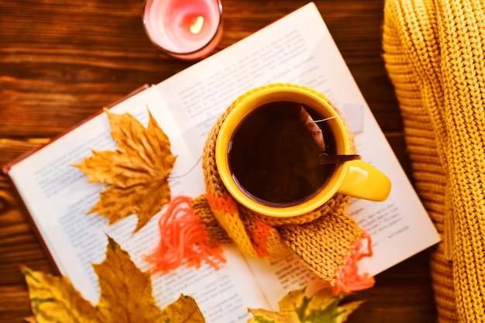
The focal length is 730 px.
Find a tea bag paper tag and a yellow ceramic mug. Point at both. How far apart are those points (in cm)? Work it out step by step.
Tea bag paper tag: at (353, 116), depth ≈ 59.0 cm
Yellow ceramic mug: at (339, 176), depth ≈ 49.5 cm
Offset in the image plane ≈ 5.2 cm
Depth offset = 59.0 - 49.5 = 9.5 cm
Distance = √(offset in the image plane² + depth offset²) = √(5.2² + 9.5²) = 10.8 cm
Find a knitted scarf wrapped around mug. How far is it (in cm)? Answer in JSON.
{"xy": [261, 231], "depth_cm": 53.9}
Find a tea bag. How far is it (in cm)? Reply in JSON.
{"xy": [312, 128], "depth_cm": 51.9}
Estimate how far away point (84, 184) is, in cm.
60.3
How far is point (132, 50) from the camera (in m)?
0.61
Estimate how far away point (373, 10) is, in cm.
60.3
